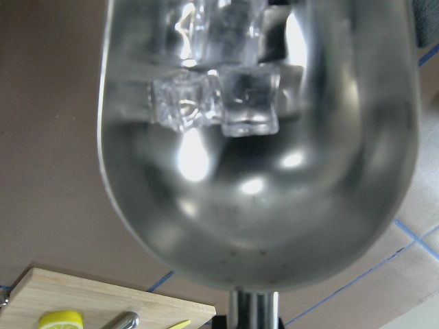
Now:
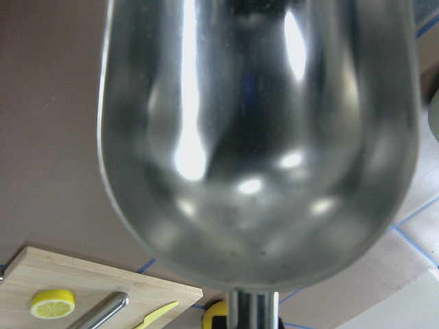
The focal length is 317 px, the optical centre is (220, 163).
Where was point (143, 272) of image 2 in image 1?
[154, 291]
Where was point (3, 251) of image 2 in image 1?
[9, 272]
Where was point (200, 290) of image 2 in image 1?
[213, 308]
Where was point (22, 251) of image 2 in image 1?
[27, 273]
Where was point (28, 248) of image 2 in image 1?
[34, 270]
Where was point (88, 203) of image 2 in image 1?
[95, 223]
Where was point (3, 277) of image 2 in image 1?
[9, 299]
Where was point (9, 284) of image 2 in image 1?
[15, 307]
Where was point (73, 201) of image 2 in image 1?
[80, 221]
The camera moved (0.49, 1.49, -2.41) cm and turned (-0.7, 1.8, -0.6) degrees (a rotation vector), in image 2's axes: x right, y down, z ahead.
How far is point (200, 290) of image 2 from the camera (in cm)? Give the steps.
Match in image 1: (213, 308)
Lens distortion: small
With the camera's turn undone = (213, 308) rotated by (0.7, -1.8, 0.6) degrees = (202, 303)
Disparity in y = 303 − 290 = 13 px
Pixels from centre = 303 − 163 = 140 px
Depth = (focal length × move down − pixels from centre × move ahead) ÷ disparity = (317 × 1.49 − 140 × (-2.41)) ÷ 13 = (472.33 − (-337.4)) ÷ 13 = 809.73 ÷ 13 = 62.3 cm
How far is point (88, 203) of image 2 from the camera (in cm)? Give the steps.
Match in image 1: (95, 223)
Lens distortion: small
With the camera's turn undone = (95, 223) rotated by (0.7, -1.8, 0.6) degrees = (83, 218)
Disparity in y = 218 − 203 = 15 px
Pixels from centre = 218 − 163 = 55 px
Depth = (focal length × move down − pixels from centre × move ahead) ÷ disparity = (317 × 1.49 − 55 × (-2.41)) ÷ 15 = (472.33 − (-132.55)) ÷ 15 = 604.88 ÷ 15 = 40.3 cm
